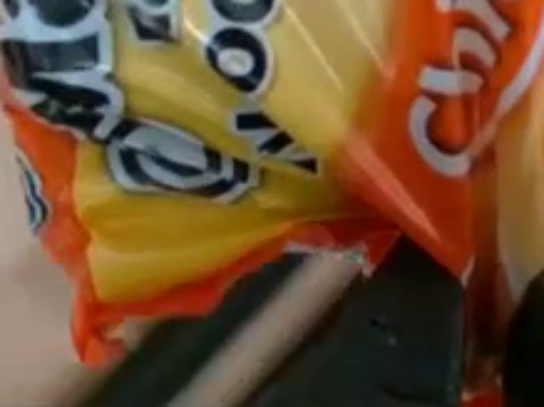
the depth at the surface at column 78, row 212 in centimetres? 9.5 cm.
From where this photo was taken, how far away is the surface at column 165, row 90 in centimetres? 8.4 cm.
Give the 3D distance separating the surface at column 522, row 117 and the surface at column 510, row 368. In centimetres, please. 2.6 cm.
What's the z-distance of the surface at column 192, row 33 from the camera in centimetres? 8.1 cm.
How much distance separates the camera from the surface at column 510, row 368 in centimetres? 8.2 cm.
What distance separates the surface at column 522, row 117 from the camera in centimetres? 7.8 cm.
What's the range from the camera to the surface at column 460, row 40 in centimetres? 7.7 cm.
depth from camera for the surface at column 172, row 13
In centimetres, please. 8.0 cm.
